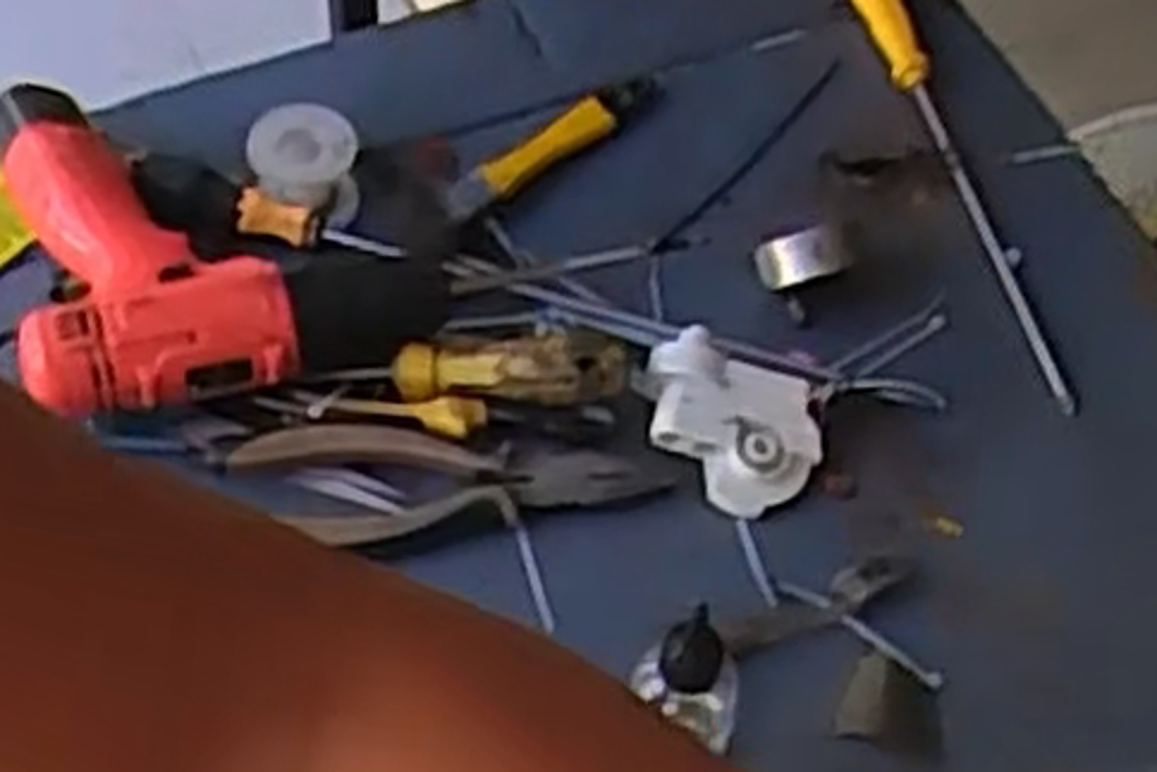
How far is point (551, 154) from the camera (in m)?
0.856
